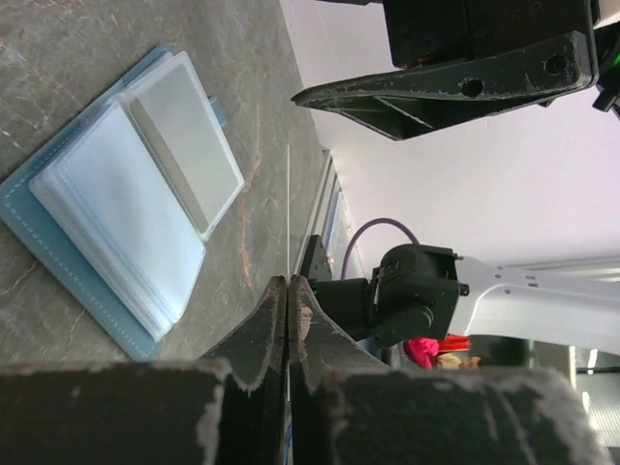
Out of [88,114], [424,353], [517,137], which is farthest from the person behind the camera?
[424,353]

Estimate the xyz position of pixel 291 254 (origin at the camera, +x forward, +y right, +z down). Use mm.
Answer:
(434, -20, 23)

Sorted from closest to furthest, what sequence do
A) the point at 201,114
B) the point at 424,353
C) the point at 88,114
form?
the point at 88,114, the point at 201,114, the point at 424,353

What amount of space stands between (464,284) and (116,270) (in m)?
0.30

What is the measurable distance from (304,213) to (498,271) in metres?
0.22

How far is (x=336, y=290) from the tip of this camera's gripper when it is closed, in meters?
0.28

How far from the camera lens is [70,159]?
0.508ft

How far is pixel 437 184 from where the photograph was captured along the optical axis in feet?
2.23

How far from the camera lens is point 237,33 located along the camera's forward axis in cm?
36.9

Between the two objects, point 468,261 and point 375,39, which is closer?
point 468,261

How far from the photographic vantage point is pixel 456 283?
0.38 metres

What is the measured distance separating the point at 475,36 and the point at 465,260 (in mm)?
244

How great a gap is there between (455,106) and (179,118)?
0.15 meters

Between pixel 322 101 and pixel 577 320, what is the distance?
31.3 centimetres

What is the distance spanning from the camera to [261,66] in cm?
41.8

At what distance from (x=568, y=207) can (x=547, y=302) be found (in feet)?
1.21

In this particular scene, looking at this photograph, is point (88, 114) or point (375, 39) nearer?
point (88, 114)

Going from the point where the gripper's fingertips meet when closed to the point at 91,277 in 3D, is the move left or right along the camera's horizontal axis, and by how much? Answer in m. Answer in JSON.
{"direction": "left", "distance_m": 0.081}

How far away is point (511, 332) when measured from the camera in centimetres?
38.6

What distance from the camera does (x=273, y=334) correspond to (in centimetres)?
9.1

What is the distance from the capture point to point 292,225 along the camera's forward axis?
44.8 cm

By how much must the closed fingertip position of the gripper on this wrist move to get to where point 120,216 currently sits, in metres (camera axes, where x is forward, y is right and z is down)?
(0.028, -0.074, -0.026)

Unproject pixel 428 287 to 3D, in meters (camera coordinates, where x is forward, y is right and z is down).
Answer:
(0.370, 0.103, 0.048)

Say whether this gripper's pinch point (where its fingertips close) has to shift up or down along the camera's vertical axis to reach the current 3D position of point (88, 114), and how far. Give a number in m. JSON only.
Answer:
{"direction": "up", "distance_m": 0.072}

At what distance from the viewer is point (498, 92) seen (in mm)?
189

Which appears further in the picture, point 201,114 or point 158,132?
point 201,114

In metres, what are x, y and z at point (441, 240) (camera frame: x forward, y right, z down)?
(0.739, 0.228, 0.014)
